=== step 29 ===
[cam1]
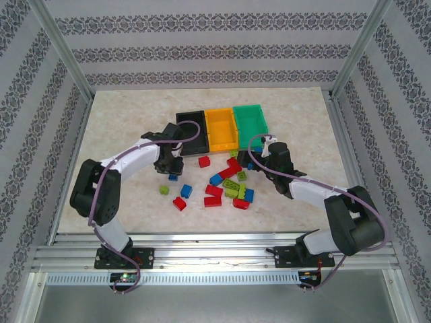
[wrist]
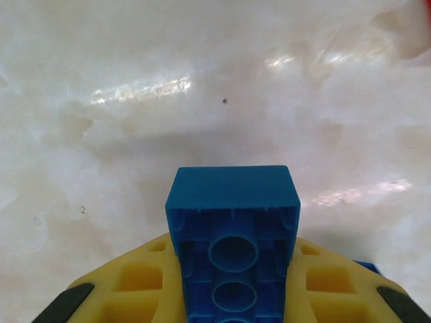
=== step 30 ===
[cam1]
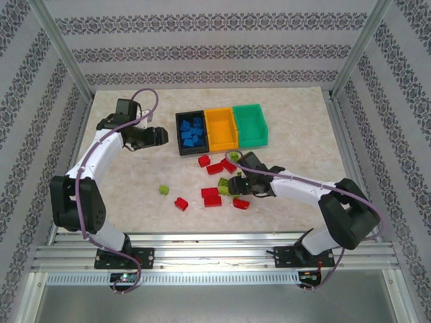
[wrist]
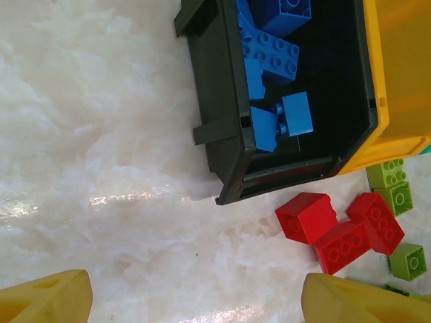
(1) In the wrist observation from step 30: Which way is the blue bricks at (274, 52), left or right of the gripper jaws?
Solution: right
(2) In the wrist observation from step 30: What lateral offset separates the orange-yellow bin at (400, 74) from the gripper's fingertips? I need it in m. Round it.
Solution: 0.21 meters to the right
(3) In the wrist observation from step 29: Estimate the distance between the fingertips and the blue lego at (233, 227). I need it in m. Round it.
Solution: 0.03 meters
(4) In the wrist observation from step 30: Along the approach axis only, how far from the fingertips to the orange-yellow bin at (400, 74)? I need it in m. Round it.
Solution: 0.25 meters
